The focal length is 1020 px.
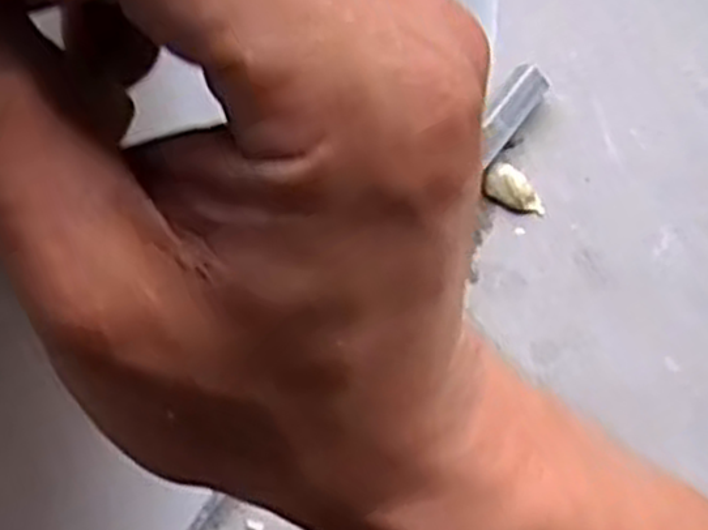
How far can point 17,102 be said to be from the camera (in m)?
0.148

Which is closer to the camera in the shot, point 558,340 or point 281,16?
point 281,16

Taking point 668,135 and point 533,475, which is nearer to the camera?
point 533,475

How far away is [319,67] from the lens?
0.452 ft

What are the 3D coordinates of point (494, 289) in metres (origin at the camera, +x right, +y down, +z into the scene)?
(0.111, 0.019, 0.799)

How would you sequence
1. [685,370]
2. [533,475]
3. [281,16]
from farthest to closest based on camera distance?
[685,370]
[533,475]
[281,16]

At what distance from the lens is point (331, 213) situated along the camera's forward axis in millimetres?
145

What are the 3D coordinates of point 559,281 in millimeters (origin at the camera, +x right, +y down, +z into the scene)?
(162, 13, 796)

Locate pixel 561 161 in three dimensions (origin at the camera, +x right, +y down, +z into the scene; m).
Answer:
(0.170, -0.085, 0.825)

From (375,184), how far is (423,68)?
1.8 centimetres

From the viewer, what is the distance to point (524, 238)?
81.2 centimetres

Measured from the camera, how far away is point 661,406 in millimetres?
759

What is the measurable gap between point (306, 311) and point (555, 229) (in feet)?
2.237

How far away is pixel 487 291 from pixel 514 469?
1.923 feet

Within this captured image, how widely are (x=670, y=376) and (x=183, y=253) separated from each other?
668mm

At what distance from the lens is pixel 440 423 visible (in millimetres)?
200

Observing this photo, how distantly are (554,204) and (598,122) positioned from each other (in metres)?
0.084

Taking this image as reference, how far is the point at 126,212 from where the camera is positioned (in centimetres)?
15.4

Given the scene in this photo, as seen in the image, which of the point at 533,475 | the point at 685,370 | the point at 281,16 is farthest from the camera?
the point at 685,370

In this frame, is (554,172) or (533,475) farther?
(554,172)

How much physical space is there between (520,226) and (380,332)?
66.9cm

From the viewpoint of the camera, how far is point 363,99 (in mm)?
140

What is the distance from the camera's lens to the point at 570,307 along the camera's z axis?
0.789 m
